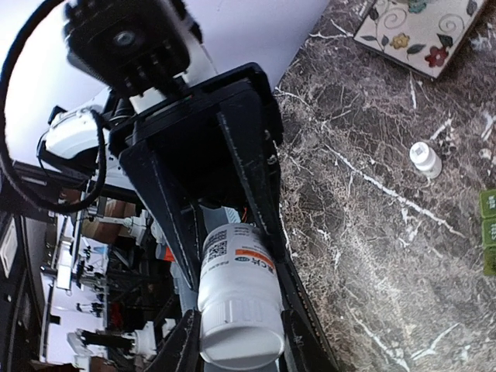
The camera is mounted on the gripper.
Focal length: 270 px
**The flowered tile doesn't move. Which way, right or left, does the white pill bottle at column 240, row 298 need to travel in the image to reach it? Answer in JSON.**
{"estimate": "right"}

**For the flowered tile to reach the white pill bottle, which vertical direction in the image does it need to move? Answer in JSON.**
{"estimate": "down"}

**Hey, if I nudge the gripper 29 inches forward, are the fingertips going to end up past the flowered tile? Answer in JSON.**
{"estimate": true}

**Okay, so there's the flowered tile. Is the white pill bottle closer to the camera than that, or farther? Answer in JSON.**
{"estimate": "closer"}

